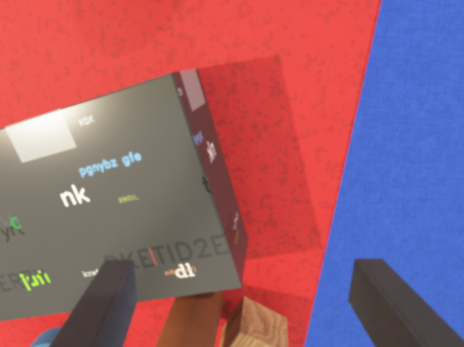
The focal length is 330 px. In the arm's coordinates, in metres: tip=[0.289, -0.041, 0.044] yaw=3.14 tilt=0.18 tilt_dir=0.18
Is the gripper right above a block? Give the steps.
Block: at (253, 342)
Going straight down, the gripper lands at: (257, 174)
Offset right in the picture: about 0.003 m
Offset up in the picture: about -0.095 m
Picture right, in the arm's axes = (cos(yaw), sin(yaw)) = (cos(3.14), sin(3.14)) = (-1.000, 0.002)
Picture up, in the arm's axes = (-sin(yaw), cos(yaw)) = (-0.002, -1.000)
Move = offset right * picture right + offset up * picture up = 0.003 * (-1.000, 0.002) + (-0.095) * (-0.002, -1.000) = (-0.003, 0.095) m
New position = tip + move = (0.289, -0.041) + (-0.003, 0.095) = (0.286, 0.054) m
Length of the move = sqrt((-0.003)^2 + 0.095^2) = 0.095 m
Lined up (within 0.02 m)? 0.095 >= 0.02, so no
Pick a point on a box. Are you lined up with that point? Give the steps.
Box: at (78, 204)
Going straight down, the gripper lands at: (257, 174)
Offset right in the picture: about -0.086 m
Offset up in the picture: about -0.003 m
Picture right, in the arm's axes = (cos(yaw), sin(yaw)) = (cos(3.14), sin(3.14)) = (-1.000, 0.002)
Picture up, in the arm's axes = (-sin(yaw), cos(yaw)) = (-0.002, -1.000)
Move = offset right * picture right + offset up * picture up = -0.086 * (-1.000, 0.002) + (-0.003) * (-0.002, -1.000) = (0.086, 0.003) m
New position = tip + move = (0.289, -0.041) + (0.086, 0.003) = (0.375, -0.038) m
Length of the move = sqrt(0.086^2 + 0.003^2) = 0.086 m
Lined up (within 0.02 m)? 0.086 >= 0.02, so no
